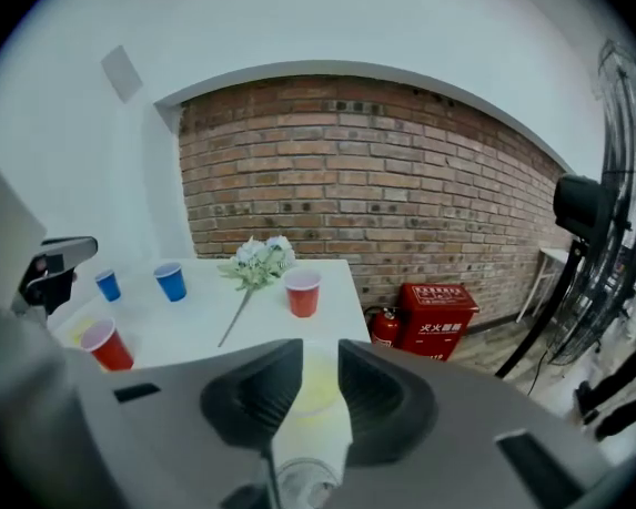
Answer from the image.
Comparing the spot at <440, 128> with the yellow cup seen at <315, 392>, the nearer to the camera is the yellow cup seen at <315, 392>.
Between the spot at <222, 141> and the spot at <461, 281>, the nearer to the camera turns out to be the spot at <222, 141>.
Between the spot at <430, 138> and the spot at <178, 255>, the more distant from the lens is the spot at <178, 255>.
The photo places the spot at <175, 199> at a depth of 628 millimetres.
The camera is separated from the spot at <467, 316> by 598 millimetres.
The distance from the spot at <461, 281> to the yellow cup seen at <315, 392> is 1060 millimetres.
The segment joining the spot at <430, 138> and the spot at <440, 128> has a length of 79 millimetres.
